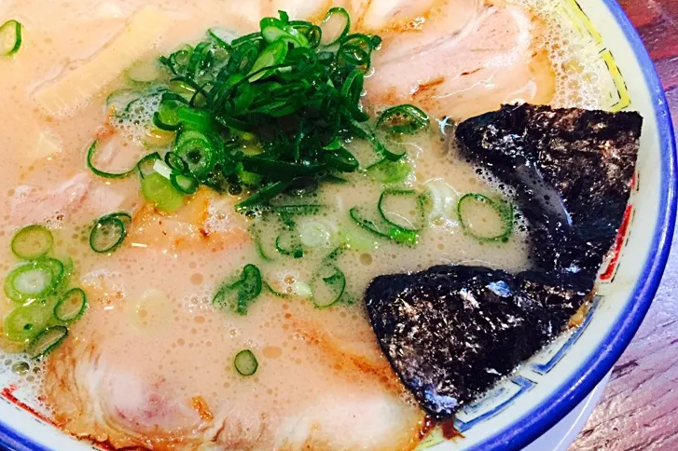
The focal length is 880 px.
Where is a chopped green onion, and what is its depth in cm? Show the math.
Location: (384, 229)
Opposite edges: (350, 215), (416, 241)
Apparent size = √((416 - 350)² + (241 - 215)²) = 71 px
Actual size ≈ 1.7 cm
Depth = focal length × actual size / apparent size = 880 × 1.7 / 71 = 21.1 cm
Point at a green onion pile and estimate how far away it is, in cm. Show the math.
Location: (264, 114)
Opposite edges: (88, 161), (421, 111)
Apparent size = √((421 - 88)² + (161 - 111)²) = 337 px
Actual size ≈ 8.5 cm
Depth = focal length × actual size / apparent size = 880 × 8.5 / 337 = 22.2 cm
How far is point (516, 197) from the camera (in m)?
0.218
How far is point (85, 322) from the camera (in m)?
0.202
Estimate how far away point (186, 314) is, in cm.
20.3
